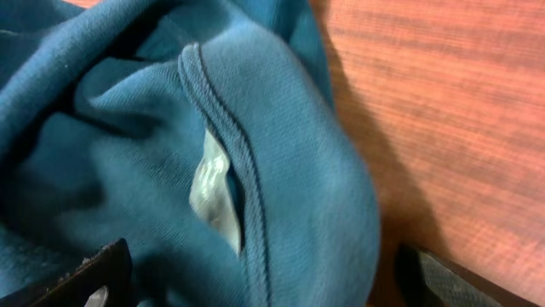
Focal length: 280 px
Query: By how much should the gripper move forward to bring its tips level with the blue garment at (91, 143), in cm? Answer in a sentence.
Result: The remaining forward travel before the fingers are even with the blue garment at (91, 143) is 5.5 centimetres.
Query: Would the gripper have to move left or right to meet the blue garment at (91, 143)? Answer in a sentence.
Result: To center on the blue garment at (91, 143), the arm must translate left.
